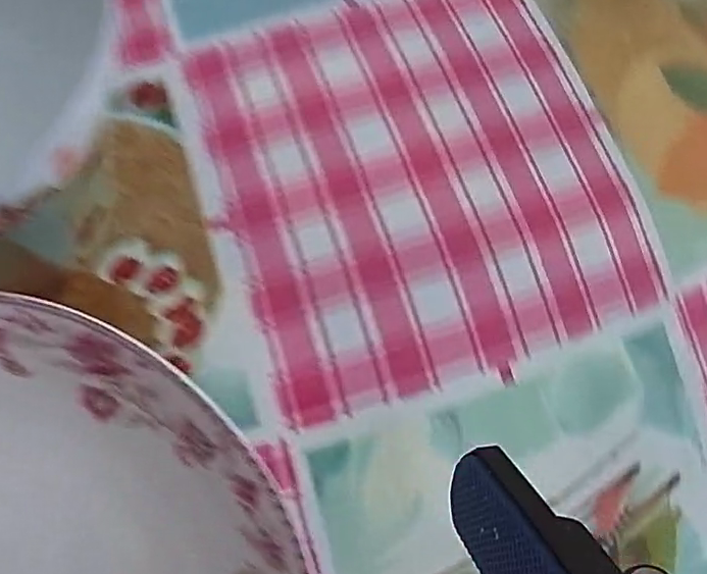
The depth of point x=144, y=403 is 14.3 centimetres.
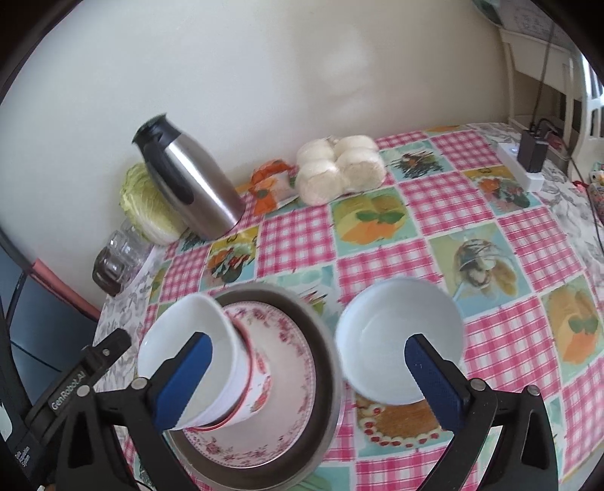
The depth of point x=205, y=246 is 45.8 centimetres.
